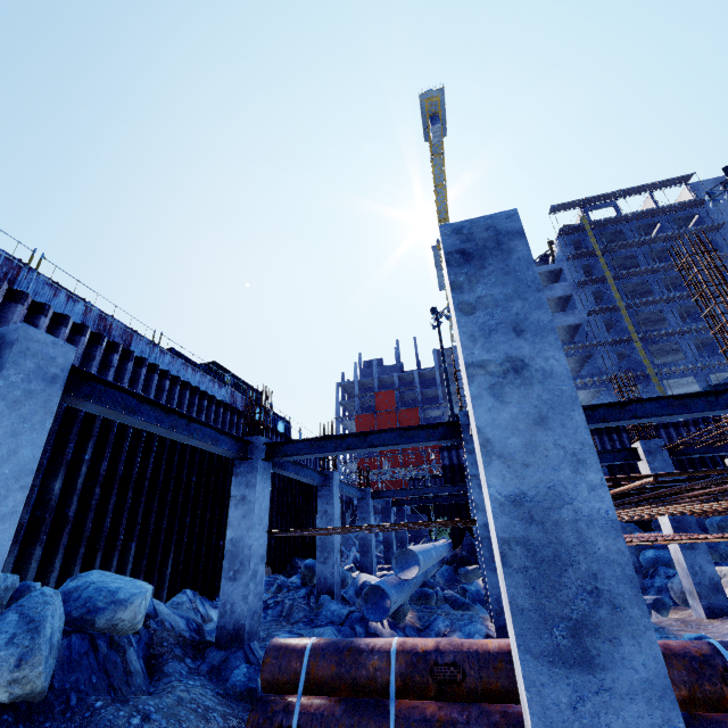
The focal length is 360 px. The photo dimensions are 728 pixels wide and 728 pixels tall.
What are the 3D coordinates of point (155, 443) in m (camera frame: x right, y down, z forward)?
(-6.41, 2.43, 11.18)

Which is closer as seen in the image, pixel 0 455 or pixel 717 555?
pixel 0 455

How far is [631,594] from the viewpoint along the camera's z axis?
1722mm

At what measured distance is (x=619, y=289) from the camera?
137 ft

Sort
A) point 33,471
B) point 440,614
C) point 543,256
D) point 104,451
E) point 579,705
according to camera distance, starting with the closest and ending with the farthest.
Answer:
point 579,705 < point 33,471 < point 104,451 < point 440,614 < point 543,256

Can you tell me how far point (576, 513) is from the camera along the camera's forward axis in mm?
1910

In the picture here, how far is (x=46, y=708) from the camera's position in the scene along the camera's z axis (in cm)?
402

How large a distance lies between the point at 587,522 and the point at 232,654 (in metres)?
7.05

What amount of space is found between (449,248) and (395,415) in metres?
63.7

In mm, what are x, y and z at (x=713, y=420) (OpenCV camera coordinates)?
(20150, 3244, 20969)

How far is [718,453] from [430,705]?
1073cm

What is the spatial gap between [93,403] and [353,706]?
5.16m

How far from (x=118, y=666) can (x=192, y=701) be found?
113cm

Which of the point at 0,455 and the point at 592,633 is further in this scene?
the point at 0,455

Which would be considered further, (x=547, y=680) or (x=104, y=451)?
(x=104, y=451)

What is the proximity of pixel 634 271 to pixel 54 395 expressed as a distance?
168 feet

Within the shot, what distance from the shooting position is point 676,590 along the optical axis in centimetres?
1173

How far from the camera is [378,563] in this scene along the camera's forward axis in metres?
22.2

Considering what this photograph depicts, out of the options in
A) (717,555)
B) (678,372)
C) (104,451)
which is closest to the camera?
(104,451)

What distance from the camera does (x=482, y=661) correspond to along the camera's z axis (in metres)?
4.73

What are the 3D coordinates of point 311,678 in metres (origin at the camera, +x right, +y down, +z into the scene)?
(-0.74, 4.41, 5.10)

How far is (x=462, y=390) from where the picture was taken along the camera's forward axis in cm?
6631

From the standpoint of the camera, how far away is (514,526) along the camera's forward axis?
77.1 inches
